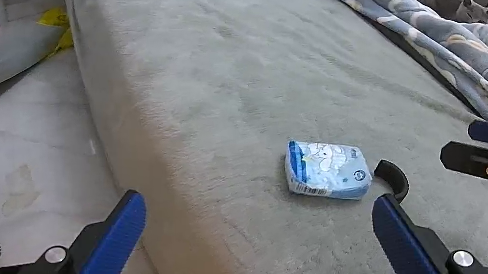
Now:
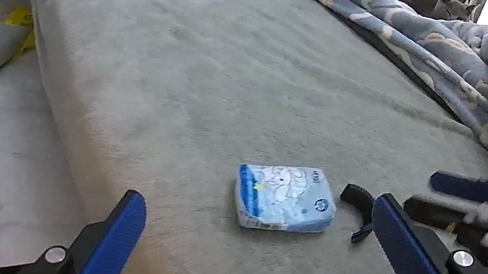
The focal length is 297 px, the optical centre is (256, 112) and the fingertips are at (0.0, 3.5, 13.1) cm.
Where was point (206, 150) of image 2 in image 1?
[258, 130]
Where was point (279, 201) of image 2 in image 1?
[323, 171]
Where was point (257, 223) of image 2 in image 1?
[306, 188]
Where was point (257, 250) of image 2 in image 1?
[305, 213]
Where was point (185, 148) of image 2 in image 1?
[239, 128]
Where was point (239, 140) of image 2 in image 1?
[286, 122]
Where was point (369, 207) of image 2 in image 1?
[399, 180]
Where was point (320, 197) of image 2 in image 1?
[358, 168]
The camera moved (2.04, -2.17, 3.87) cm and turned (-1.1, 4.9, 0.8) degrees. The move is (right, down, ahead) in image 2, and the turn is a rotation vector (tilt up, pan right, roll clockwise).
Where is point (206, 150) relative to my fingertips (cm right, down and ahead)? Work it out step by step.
In image 1: (258, 130)
Lens distortion: small
Corrected for the turn = (258, 130) rotated by (1.1, -4.9, -0.8) degrees = (233, 124)
Disparity in x = 233 - 206 = 27 px
Pixels from centre = 233 - 256 = -23 px
Depth = (focal length * move right - pixels from centre * move ahead) / disparity = (297 * 2.04 - (-23) * 3.87) / 27 = (605.88 - (-89.01)) / 27 = 694.89 / 27 = 25.7 cm
Right of the camera = (x - centre x) * depth / focal length = (206 - 256) * 25.7 / 297 = -4.3 cm
Down from the camera = (y - centre y) * depth / focal length = (150 - 112) * 25.7 / 297 = 3.3 cm
Offset = (right, down, depth) - fingertips = (-4.3, 3.3, 25.7) - (0.0, 3.5, 13.1) = (-4.3, -0.2, 12.6) cm
Would closing now pinch that exact spot? no
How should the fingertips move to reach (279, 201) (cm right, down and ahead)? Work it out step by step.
In image 1: (323, 171)
Lens distortion: small
Corrected for the turn = (323, 171) rotated by (1.1, -4.9, -0.8) degrees = (297, 163)
Disparity in y = 163 - 201 = -38 px
Pixels from centre = 163 - 112 = 51 px
Depth = (focal length * move down - pixels from centre * move ahead) / disparity = (297 * (-2.17) - 51 * 3.87) / (-38) = (-644.49 - 197.37) / (-38) = -841.86 / (-38) = 22.2 cm
Right of the camera: about 1.8 cm
Down from the camera: about 6.9 cm
Offset = (right, down, depth) - fingertips = (1.8, 6.9, 22.2) - (0.0, 3.5, 13.1) = (1.8, 3.4, 9.1) cm
Would closing now pinch that exact spot? no
